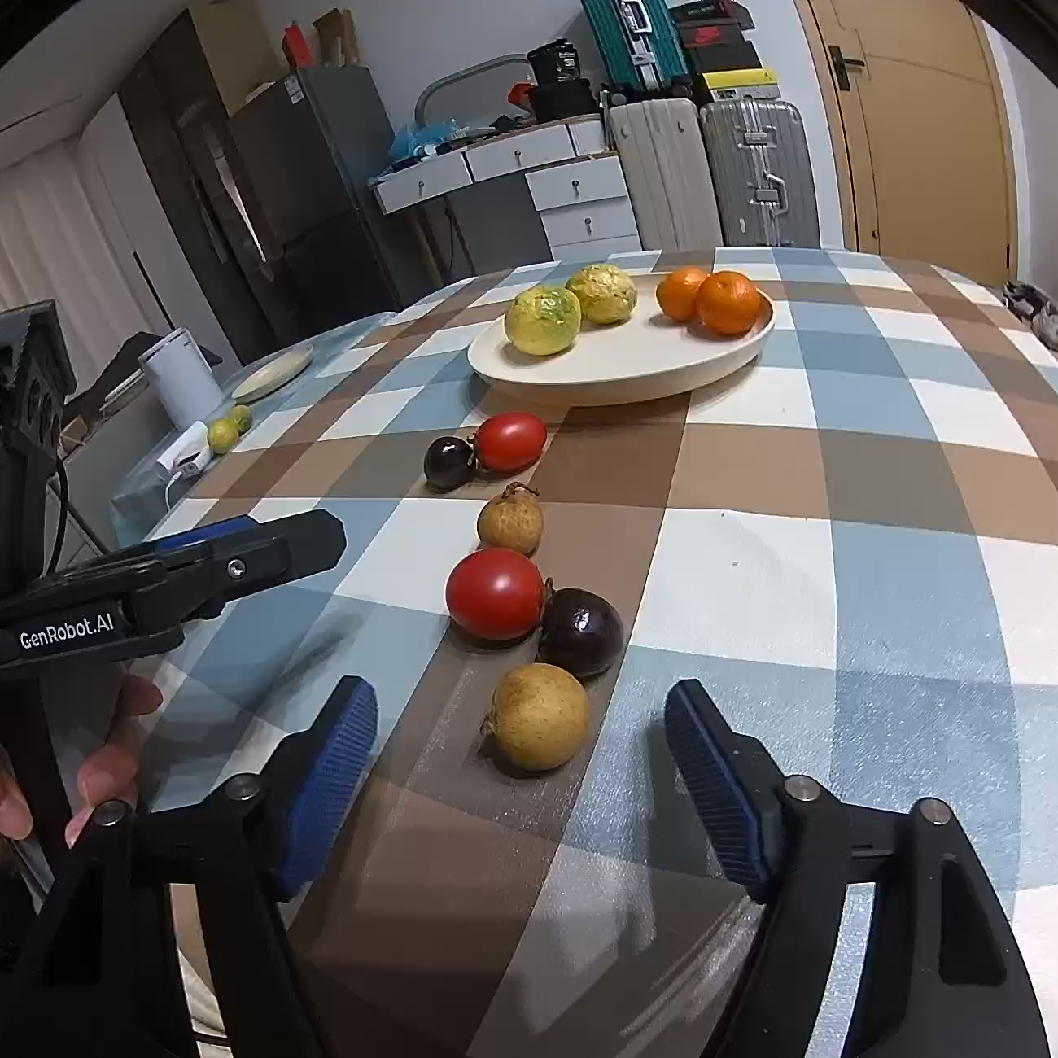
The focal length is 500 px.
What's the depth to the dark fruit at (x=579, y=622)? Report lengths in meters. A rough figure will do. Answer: ~0.14 m.
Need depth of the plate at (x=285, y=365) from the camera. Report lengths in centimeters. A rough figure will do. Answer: ~91 cm.
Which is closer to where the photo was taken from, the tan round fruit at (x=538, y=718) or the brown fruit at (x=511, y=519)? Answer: The tan round fruit.
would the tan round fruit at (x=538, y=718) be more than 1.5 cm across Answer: Yes.
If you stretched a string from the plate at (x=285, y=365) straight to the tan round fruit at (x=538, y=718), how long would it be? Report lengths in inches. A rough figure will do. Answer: ~41 in.
